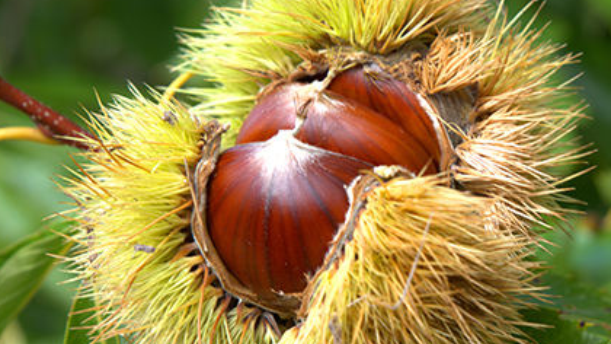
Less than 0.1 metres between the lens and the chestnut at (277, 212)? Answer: nope
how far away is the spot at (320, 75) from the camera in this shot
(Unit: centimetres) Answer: 20.0
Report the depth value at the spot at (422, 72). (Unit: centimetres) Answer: 19.5
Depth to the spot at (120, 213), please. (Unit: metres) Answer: 0.185
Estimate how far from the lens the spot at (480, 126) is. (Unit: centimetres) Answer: 19.2
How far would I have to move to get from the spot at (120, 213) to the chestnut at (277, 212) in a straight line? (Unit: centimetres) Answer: 2.9
